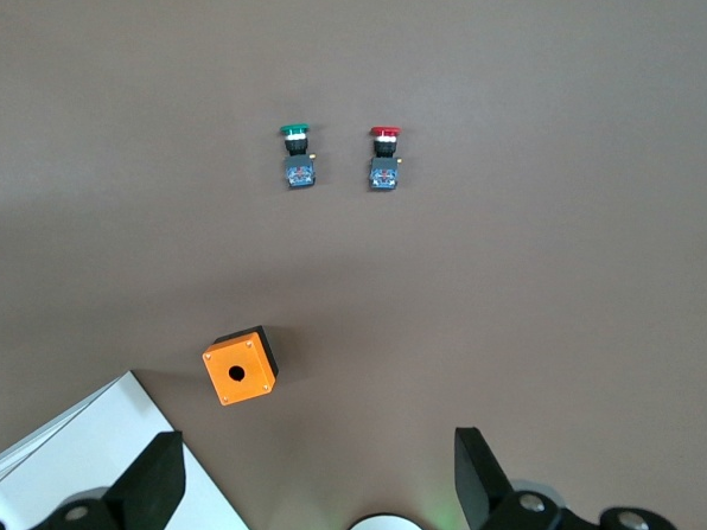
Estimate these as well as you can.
orange box (x, y): (241,366)
green button (x, y): (297,157)
distance from camera to the surface at (395,263): 637 mm.
